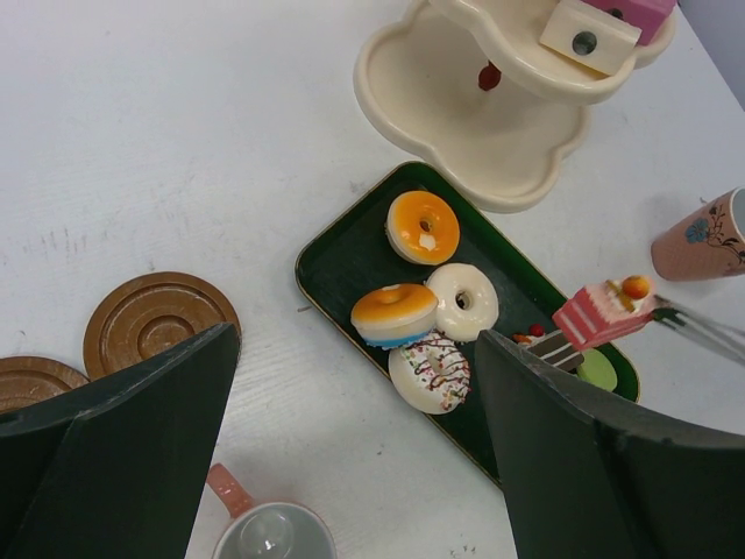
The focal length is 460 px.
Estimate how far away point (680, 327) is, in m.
0.50
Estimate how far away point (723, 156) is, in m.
0.61
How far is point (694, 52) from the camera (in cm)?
66.5
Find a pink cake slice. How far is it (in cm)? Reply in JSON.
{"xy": [594, 317], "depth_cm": 27.0}
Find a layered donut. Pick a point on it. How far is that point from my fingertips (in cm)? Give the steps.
Where the fingertips would meet: at (354, 337), depth ≈ 14.9 cm
Layered donut: at (394, 315), depth ≈ 34.0 cm
Forward = object depth − fingertip depth = 34.0 − 14.9 = 19.1 cm
Right of the fingertips ≈ 2.3 cm
Down from the fingertips ≈ 0.5 cm
Distance = √(forward² + right² + down²) = √(19.1² + 2.3² + 0.5²) = 19.2 cm
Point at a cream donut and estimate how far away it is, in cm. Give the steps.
Pixel: (431, 373)
Edge pixels: (416, 342), (448, 412)
Size in the image = √((448 − 416)² + (412 − 342)²) = 77 px
Actual size ≈ 5.7 cm
Depth = focal length × actual size ÷ size in the image = 460 × 5.7 ÷ 77 = 34.1 cm
